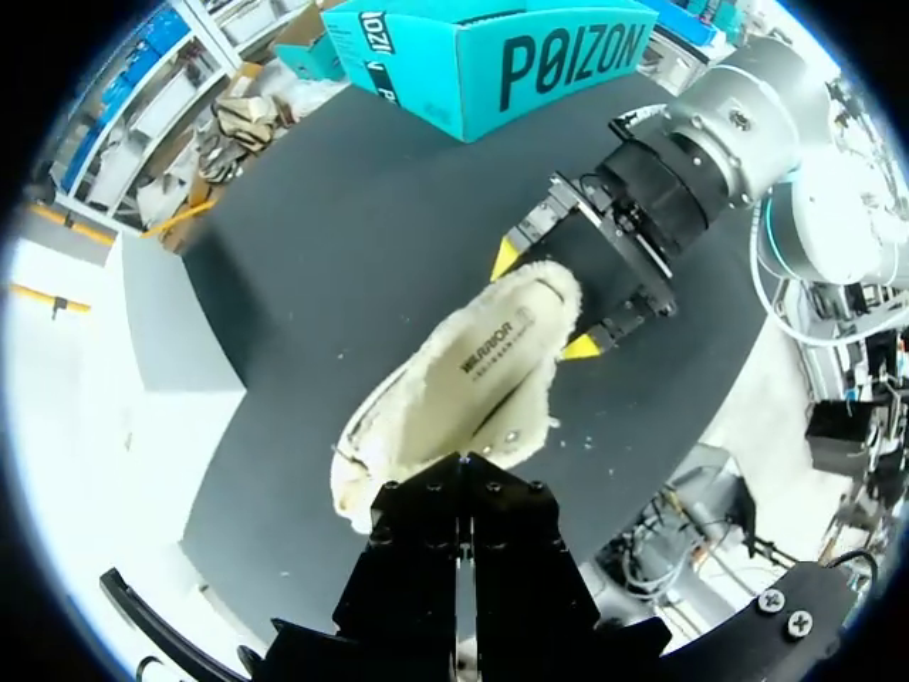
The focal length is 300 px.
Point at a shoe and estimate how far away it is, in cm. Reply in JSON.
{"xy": [497, 380], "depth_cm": 23.3}
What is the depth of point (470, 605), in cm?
23.6
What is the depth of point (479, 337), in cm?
24.0
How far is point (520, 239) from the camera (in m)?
0.217
